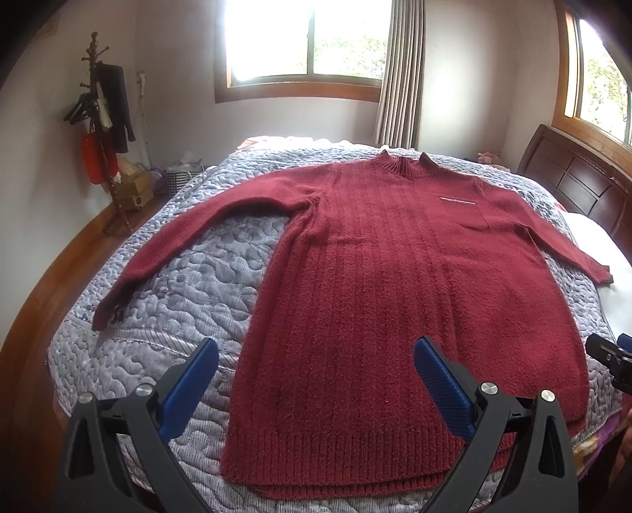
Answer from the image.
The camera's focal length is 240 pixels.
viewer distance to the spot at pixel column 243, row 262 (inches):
10.8
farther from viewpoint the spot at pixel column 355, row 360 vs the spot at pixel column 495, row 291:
spot at pixel column 495, row 291
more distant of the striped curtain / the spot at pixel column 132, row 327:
striped curtain
